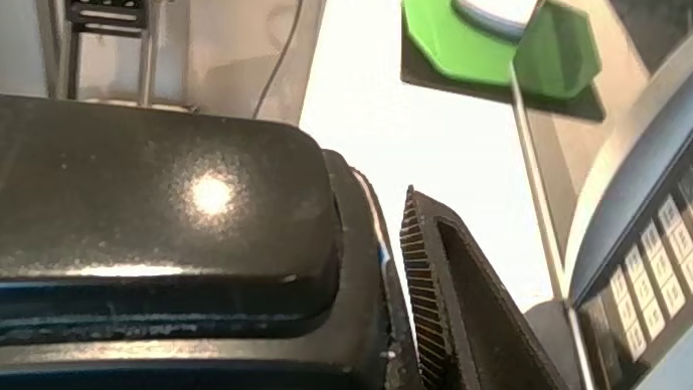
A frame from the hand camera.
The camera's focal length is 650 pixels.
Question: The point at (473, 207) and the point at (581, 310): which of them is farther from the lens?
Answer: The point at (473, 207).

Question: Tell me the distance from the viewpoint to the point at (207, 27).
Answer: Roughly 1554 millimeters.

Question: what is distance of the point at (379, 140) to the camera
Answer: Roughly 707 millimeters.

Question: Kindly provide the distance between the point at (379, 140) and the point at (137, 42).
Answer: Roughly 805 millimeters.

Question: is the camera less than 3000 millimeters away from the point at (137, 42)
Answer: Yes.

